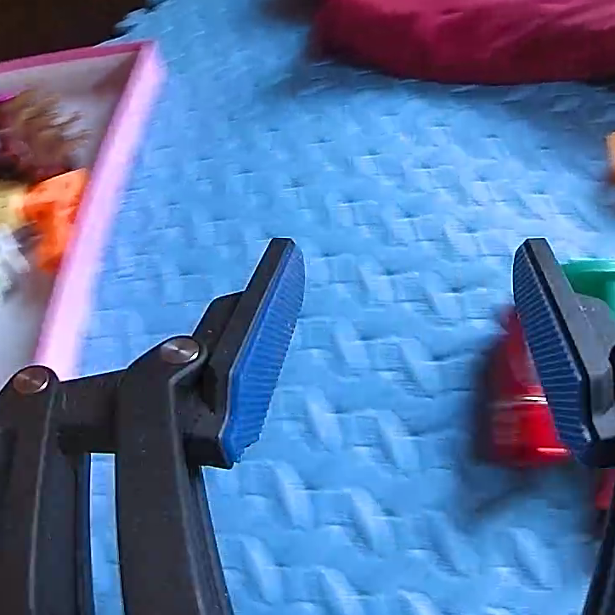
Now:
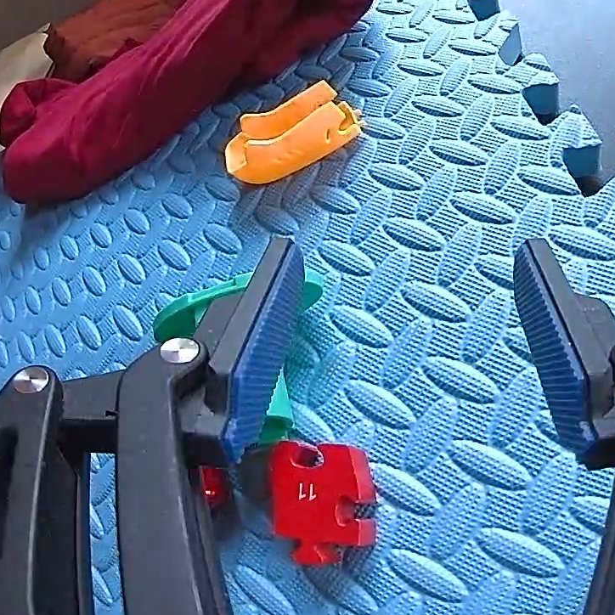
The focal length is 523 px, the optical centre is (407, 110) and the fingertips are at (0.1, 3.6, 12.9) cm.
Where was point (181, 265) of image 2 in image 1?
[535, 213]
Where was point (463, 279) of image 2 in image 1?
out of view
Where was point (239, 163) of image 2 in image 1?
out of view
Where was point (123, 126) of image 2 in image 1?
[495, 45]
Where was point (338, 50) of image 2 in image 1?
out of view
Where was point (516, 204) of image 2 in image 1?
out of view
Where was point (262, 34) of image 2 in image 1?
out of view
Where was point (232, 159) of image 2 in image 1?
out of view
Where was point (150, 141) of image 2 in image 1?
[511, 75]
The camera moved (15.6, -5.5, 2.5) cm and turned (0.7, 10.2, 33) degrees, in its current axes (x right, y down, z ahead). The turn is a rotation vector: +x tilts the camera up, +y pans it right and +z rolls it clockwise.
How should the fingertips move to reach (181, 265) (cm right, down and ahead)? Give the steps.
Same point in image 1: (535, 213)
Lens distortion: too large to triangulate
Depth ≈ 24.5 cm
Right of the camera ≈ -11.7 cm
Down from the camera ≈ 8.0 cm
Offset = (right, down, depth) - fingertips = (-11.7, 8.0, 24.5) - (0.1, 3.6, 12.9) = (-11.8, 4.4, 11.6) cm
Between the fingers? no
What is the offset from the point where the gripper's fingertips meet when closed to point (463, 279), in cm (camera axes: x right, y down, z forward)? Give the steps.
Same point in image 1: out of view, so can't triangulate
Depth ≈ 20.0 cm
Right of the camera ≈ 2.2 cm
Down from the camera ≈ 6.7 cm
Offset = (right, down, depth) - fingertips = (2.2, 6.7, 20.0) - (0.1, 3.6, 12.9) = (2.1, 3.1, 7.1) cm
Between the fingers? no
